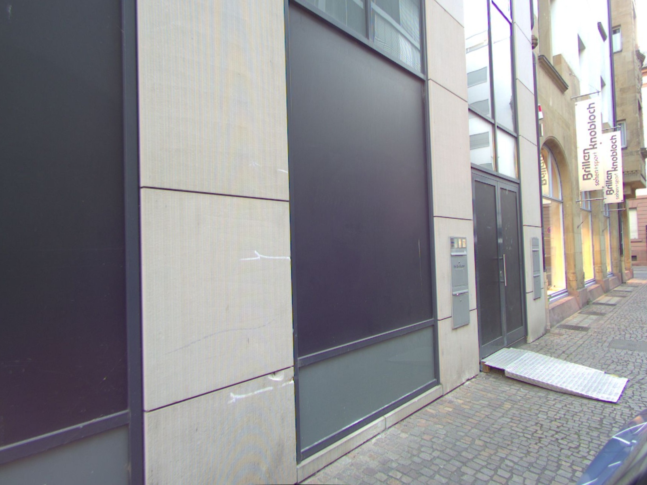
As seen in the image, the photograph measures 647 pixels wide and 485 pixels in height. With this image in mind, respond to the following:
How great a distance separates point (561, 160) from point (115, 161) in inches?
407

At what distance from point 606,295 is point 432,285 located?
34.3 feet

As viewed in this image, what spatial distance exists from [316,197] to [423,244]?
1576 mm

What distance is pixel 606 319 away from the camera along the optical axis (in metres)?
8.21

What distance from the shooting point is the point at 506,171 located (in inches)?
253

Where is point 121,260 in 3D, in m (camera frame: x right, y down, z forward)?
(-0.92, 0.08, 1.78)

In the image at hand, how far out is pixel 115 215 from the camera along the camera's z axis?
1.79 m

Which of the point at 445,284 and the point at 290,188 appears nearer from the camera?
the point at 290,188

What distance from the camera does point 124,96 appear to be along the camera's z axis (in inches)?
71.4

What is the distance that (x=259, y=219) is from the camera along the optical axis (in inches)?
94.4

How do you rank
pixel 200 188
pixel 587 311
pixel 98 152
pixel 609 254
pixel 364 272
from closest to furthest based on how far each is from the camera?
pixel 98 152, pixel 200 188, pixel 364 272, pixel 587 311, pixel 609 254

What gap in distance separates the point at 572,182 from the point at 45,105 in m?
11.0

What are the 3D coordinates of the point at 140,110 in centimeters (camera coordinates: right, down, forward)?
(-88, -61, 188)

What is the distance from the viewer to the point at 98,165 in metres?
1.72

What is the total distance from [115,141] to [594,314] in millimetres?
10006

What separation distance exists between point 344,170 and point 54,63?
1.92 m

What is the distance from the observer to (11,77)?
149 centimetres

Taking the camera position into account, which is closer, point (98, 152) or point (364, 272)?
point (98, 152)

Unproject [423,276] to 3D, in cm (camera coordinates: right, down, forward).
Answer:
(94, 31, 385)

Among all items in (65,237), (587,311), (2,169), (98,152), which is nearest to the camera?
(2,169)

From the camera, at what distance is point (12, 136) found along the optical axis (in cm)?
149

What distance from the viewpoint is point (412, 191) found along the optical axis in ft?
12.3

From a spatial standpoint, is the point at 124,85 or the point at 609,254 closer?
the point at 124,85
